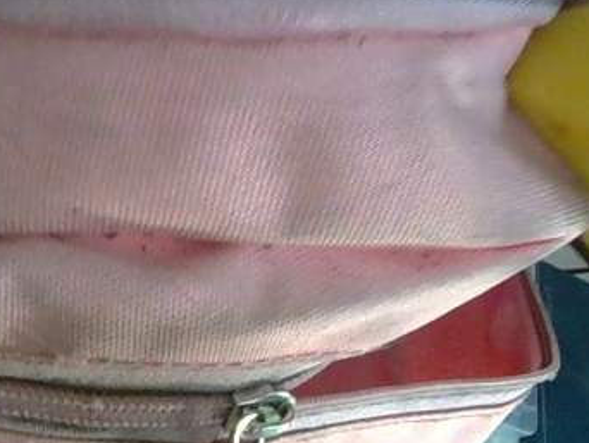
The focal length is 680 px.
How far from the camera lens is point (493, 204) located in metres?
0.111

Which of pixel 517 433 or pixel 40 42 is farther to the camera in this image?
pixel 517 433

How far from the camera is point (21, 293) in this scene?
0.323 ft

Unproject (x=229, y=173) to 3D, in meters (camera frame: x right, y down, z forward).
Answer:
(-0.009, -0.007, 0.099)

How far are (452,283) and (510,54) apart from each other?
0.041 metres

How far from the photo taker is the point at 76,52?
100mm

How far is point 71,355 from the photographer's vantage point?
0.099 meters

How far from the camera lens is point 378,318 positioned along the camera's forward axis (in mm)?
111

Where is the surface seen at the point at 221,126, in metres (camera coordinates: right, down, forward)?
(-0.011, -0.014, 0.099)

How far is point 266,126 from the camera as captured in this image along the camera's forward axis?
0.331 feet

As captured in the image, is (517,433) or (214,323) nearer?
(214,323)

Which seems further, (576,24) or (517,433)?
(517,433)

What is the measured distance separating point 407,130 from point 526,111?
2.6 centimetres

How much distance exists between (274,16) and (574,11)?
2.12 inches

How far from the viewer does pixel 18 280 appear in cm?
9.9

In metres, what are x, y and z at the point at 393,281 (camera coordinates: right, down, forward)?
(0.016, 0.010, 0.110)

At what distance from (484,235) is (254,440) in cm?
5.5

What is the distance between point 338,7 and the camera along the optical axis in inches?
4.02

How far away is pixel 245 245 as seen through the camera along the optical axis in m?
0.105

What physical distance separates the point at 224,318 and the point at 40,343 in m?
0.028

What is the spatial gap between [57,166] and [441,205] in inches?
2.28
